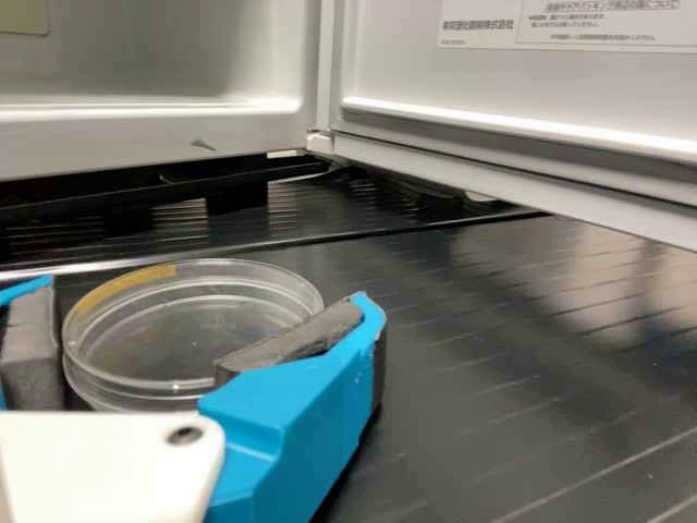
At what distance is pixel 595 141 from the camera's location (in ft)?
0.778

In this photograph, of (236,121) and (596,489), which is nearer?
(596,489)

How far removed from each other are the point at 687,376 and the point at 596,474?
83 millimetres

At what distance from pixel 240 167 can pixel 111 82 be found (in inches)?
10.50

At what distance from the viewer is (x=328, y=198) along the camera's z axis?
42.2 cm

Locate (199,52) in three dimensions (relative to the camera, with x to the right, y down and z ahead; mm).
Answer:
(-144, -204, 490)

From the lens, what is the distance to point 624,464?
15.2 cm

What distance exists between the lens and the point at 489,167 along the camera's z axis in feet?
0.970

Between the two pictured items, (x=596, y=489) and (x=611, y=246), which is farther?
(x=611, y=246)

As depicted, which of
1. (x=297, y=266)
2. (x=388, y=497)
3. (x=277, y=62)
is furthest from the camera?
(x=277, y=62)

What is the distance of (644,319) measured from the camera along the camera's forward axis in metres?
0.242

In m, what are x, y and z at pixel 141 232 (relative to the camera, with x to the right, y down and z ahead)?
(-0.132, -0.016, 0.319)

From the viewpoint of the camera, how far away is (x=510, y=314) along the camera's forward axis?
24.1cm

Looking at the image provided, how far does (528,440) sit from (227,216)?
0.266 meters

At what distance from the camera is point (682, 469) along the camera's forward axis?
151 millimetres

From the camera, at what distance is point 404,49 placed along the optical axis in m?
0.332

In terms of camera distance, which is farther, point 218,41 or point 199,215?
point 218,41

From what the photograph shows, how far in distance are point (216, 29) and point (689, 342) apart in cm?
44.8

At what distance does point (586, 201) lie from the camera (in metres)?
0.255

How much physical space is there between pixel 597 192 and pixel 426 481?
17.8 cm

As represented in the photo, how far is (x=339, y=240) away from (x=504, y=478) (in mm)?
214

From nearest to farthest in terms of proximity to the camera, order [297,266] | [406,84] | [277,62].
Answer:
1. [297,266]
2. [406,84]
3. [277,62]

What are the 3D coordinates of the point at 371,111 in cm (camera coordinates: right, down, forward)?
(2.0, -10.9, 36.5)
